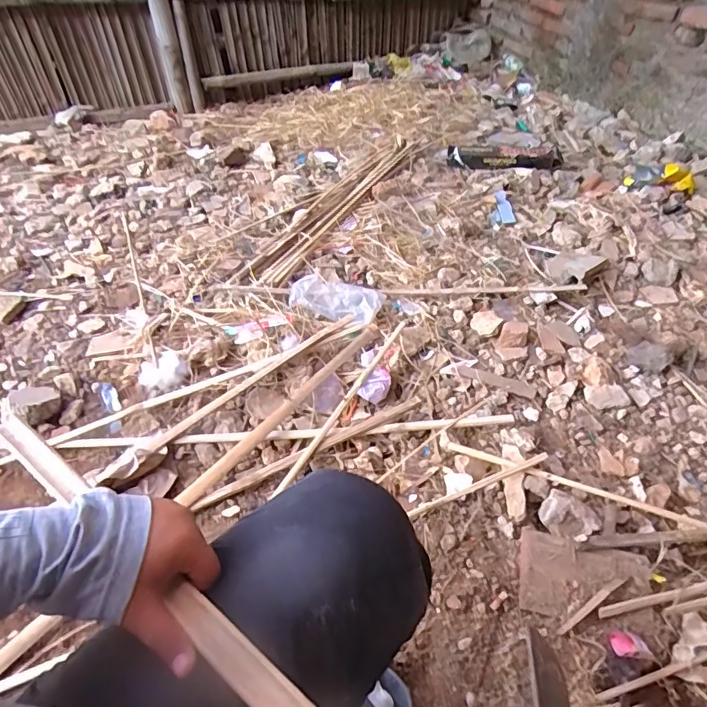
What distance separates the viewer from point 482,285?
1.26 metres

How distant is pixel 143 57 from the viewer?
84.98 inches

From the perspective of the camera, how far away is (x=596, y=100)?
2.04 meters

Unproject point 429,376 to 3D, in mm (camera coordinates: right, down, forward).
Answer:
(159, 48, 1059)

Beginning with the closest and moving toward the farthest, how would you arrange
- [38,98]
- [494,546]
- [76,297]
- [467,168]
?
1. [494,546]
2. [76,297]
3. [467,168]
4. [38,98]

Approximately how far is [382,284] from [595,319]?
513 millimetres

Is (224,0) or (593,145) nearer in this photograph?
(593,145)

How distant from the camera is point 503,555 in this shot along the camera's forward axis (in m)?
0.82

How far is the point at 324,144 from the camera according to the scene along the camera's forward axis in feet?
6.25

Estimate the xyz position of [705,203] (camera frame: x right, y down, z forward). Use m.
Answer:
(1.103, -0.471, 1.578)

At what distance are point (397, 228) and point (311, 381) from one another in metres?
0.63

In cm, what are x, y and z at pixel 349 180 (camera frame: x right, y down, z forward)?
(-1.3, -56.2, 163.7)

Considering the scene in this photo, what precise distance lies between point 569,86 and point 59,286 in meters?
2.11

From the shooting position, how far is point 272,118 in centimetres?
206.0

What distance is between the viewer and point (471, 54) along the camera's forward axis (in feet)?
7.81

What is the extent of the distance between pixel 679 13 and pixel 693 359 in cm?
139.4

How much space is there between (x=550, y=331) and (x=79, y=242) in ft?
4.22

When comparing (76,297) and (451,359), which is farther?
(76,297)

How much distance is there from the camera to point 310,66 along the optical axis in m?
2.36

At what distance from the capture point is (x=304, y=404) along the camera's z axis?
98.3 cm

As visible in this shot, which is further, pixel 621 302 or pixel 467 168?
pixel 467 168

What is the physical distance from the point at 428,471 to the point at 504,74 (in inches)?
81.02

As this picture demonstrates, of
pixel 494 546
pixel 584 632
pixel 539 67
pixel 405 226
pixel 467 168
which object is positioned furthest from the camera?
pixel 539 67
